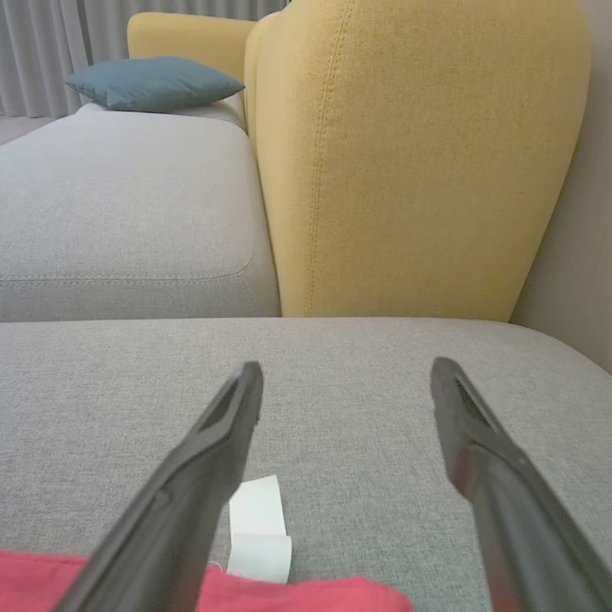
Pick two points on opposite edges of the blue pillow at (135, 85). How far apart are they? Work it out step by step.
Physical size ≈ 54.0 cm
Endpoints: (74, 89), (236, 80)
Size in the image = √((236 - 74)² + (89 - 80)²) = 162 px
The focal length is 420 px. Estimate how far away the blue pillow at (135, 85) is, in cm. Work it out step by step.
Depth = focal length · physical size / size in the image = 420 · 54.0 / 162 = 140.0 cm
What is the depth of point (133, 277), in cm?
48.5
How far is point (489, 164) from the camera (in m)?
0.421
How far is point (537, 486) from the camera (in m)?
0.071
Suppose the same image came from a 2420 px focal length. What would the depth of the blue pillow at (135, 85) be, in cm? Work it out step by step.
Depth = focal length · physical size / size in the image = 2420 · 54.0 / 162 = 806.7 cm
